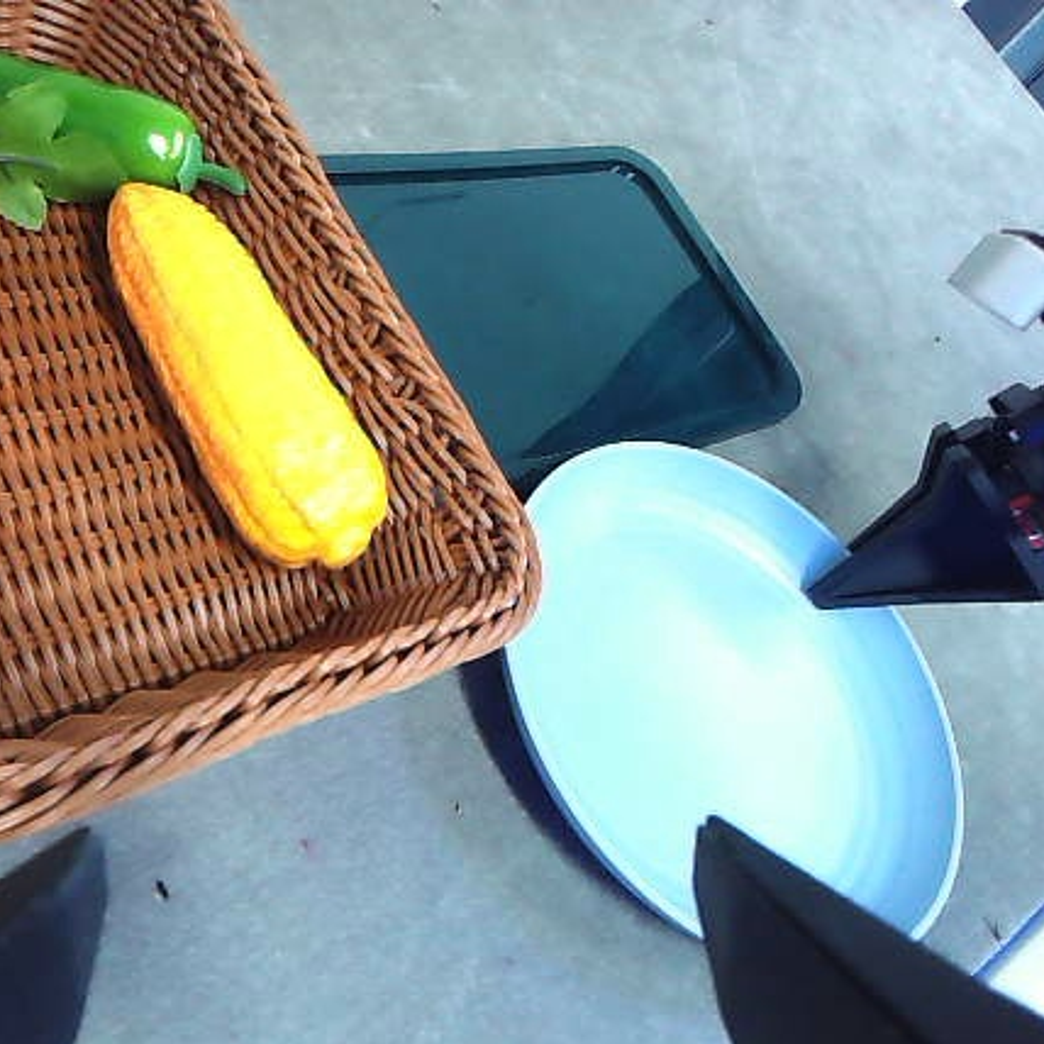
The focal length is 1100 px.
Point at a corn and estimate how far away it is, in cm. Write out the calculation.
Position in the image: (245, 381)
Edge pixels: (125, 186), (350, 562)
Span in the image = √((350 - 125)² + (562 - 186)²) = 438 px
Actual span ≈ 13.7 cm
Distance from the camera = focal length · actual span / span in the image = 1100 · 13.7 / 438 = 34.4 cm
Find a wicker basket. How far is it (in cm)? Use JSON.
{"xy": [167, 659], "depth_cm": 31.0}
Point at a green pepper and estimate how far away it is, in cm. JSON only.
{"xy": [23, 101], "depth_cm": 33.5}
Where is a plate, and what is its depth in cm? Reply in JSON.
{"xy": [701, 659], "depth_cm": 42.3}
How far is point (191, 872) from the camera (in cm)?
29.9
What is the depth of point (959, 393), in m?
0.615
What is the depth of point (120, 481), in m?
0.331
